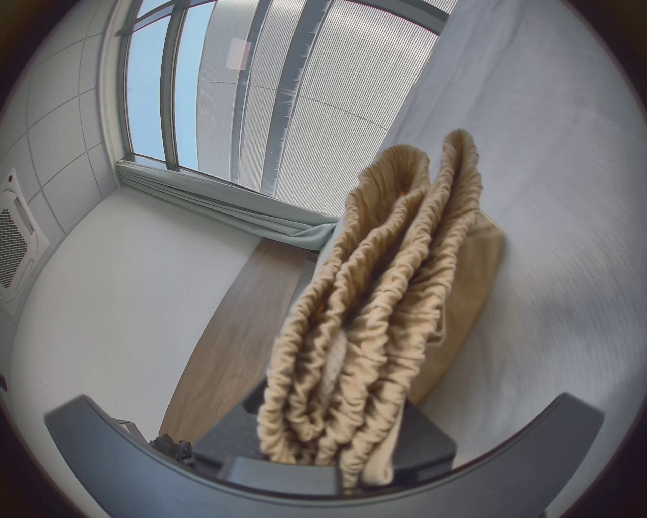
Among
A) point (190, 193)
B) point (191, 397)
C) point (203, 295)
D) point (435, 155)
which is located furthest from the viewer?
point (190, 193)

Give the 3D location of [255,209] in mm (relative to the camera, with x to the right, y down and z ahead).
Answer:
(-471, -350, 1148)

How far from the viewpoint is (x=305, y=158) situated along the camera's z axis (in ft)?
3.114

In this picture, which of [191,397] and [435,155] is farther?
[191,397]

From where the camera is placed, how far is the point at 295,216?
45.53 inches

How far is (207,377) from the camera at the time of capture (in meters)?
0.677

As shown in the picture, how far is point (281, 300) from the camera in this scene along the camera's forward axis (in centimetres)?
105.8

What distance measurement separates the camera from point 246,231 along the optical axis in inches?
52.70

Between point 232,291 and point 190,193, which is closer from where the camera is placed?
point 232,291

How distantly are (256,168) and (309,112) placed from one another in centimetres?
50.7

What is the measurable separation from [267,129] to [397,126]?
29.75 inches

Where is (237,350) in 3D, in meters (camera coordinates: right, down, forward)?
(-0.455, 0.483, 0.810)

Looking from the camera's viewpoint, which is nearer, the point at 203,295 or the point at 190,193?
the point at 203,295

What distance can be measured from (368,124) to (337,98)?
0.208 meters

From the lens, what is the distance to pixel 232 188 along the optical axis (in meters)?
1.081

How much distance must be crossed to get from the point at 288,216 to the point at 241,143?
59.3 centimetres

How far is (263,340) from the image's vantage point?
0.883m

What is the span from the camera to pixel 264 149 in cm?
95.6

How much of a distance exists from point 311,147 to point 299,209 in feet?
1.299

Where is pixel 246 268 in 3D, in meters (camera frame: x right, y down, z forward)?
(-0.522, 0.063, 1.132)

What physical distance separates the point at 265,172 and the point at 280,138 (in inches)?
10.32

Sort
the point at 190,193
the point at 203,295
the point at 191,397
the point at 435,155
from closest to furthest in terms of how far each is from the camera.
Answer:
the point at 435,155, the point at 191,397, the point at 203,295, the point at 190,193

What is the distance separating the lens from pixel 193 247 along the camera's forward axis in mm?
1137
